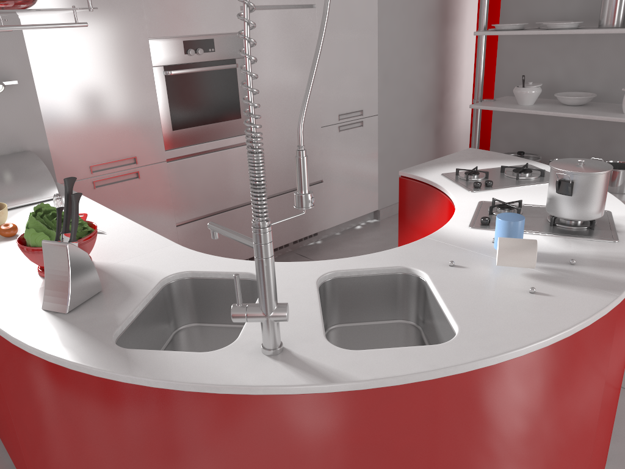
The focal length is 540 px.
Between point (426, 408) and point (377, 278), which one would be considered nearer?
point (426, 408)

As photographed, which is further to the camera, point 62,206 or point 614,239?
point 62,206

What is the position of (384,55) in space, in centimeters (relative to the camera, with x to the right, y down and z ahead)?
(54, -134, 405)

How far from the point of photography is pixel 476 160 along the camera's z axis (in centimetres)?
269

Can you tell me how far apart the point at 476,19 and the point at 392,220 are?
76.5 inches

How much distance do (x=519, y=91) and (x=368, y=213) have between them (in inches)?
56.9

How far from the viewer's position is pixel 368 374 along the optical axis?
1.12m

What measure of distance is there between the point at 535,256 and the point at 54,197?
1.86 metres

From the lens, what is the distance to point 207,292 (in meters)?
1.65

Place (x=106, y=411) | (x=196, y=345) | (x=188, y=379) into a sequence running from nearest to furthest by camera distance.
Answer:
(x=188, y=379) < (x=106, y=411) < (x=196, y=345)

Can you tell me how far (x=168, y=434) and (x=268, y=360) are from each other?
0.28m

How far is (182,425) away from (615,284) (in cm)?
115

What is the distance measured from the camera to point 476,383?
1.17 metres

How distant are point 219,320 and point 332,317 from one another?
353 millimetres

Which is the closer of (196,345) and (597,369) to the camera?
(597,369)

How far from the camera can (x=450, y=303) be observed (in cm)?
138

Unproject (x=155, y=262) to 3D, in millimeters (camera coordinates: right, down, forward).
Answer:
(-495, 88, 1705)

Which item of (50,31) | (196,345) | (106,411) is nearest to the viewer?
(106,411)

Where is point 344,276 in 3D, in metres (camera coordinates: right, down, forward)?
(0.09, 0.12, 1.59)

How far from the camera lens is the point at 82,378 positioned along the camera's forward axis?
1.21 m

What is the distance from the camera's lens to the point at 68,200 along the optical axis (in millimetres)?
1434

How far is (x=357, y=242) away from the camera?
4.06 m

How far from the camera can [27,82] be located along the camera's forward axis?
249 centimetres
